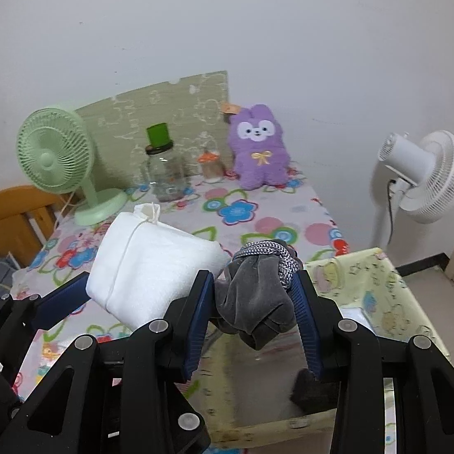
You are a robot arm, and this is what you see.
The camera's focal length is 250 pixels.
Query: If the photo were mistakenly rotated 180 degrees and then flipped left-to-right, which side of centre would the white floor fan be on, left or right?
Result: right
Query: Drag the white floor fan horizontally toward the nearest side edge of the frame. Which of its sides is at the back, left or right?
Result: left
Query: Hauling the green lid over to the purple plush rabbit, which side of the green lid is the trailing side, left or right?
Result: left
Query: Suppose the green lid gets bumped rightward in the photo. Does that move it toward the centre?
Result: yes
